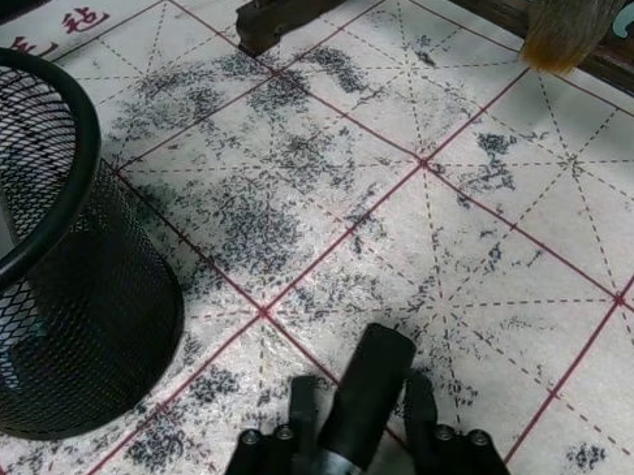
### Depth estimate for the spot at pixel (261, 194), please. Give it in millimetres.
229 mm

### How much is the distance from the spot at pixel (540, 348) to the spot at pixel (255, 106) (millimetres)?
173 mm

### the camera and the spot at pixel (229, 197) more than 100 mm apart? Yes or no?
Yes

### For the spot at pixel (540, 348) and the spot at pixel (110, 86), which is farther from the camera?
The spot at pixel (110, 86)

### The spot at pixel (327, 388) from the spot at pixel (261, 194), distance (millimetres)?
90 mm

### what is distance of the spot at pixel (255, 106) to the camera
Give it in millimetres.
260 mm

